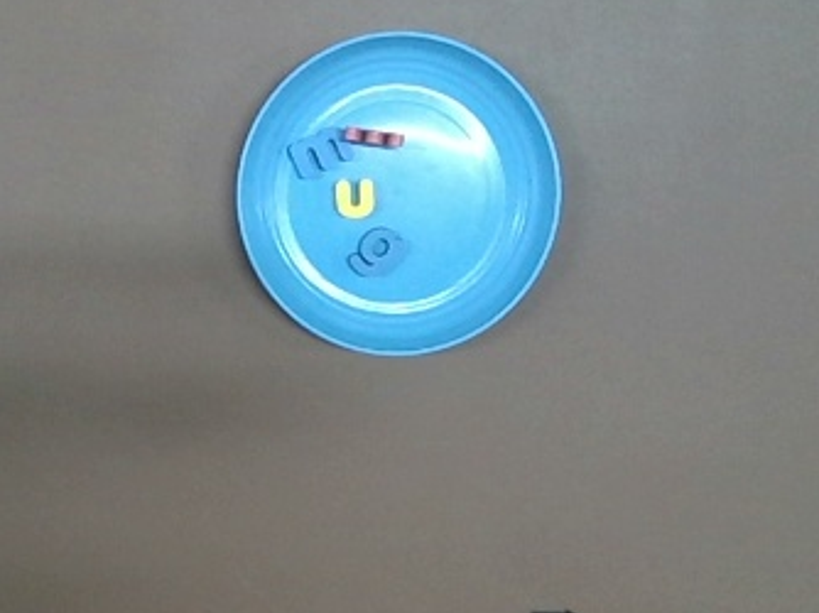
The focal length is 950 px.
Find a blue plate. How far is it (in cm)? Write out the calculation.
Location: (398, 170)
Edge pixels: (239, 193), (560, 193)
Span in the image = 560 - 239 = 321 px
Real span ≈ 19.6 cm
Depth = focal length · real span / span in the image = 950 · 19.6 / 321 = 58.0 cm
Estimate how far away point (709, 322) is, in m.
0.61
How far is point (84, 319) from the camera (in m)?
0.62
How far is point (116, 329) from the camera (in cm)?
61.8
